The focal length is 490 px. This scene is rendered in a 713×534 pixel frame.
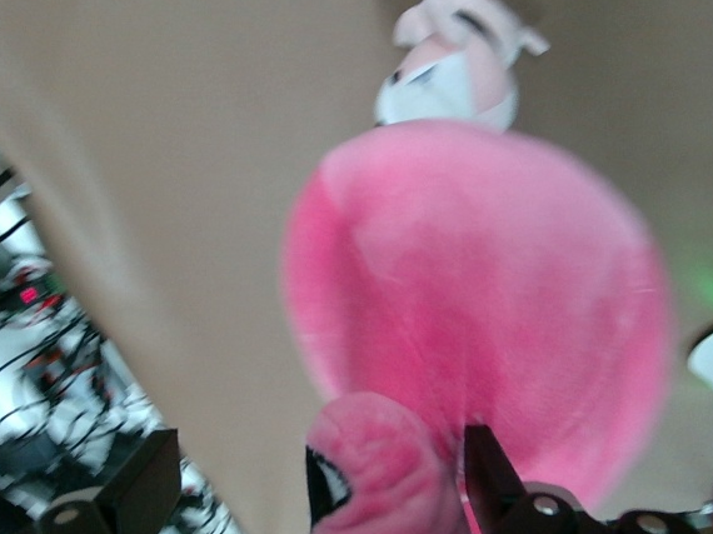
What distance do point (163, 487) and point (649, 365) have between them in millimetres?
157

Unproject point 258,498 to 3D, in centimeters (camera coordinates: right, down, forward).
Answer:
(-21.6, 50.8, 106.5)

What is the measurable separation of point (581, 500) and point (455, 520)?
0.049 metres

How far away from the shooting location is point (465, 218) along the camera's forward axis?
176mm

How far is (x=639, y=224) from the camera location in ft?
2.102

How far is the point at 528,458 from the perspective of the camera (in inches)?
6.13

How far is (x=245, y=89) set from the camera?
51.5cm

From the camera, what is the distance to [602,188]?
0.606 meters

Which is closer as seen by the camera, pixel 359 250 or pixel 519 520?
pixel 519 520

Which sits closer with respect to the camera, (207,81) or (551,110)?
(207,81)

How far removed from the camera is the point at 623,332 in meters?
0.162

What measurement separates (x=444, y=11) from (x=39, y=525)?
0.469 meters

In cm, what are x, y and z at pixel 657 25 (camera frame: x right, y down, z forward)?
(31.0, -24.9, 49.0)

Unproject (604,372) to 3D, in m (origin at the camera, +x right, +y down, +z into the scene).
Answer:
(0.083, 0.035, 0.162)

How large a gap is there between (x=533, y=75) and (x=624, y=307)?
0.429 m

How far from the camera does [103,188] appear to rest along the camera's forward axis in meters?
0.580

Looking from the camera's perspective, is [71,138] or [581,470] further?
[71,138]

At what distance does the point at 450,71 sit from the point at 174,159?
1.140 feet

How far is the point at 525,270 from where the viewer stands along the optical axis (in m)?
0.170

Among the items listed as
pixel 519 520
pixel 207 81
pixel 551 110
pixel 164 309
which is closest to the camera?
pixel 519 520

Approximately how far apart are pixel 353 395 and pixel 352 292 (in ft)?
0.130

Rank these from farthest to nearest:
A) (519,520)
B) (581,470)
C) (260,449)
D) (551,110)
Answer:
(260,449) → (551,110) → (581,470) → (519,520)

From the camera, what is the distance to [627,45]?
502 mm
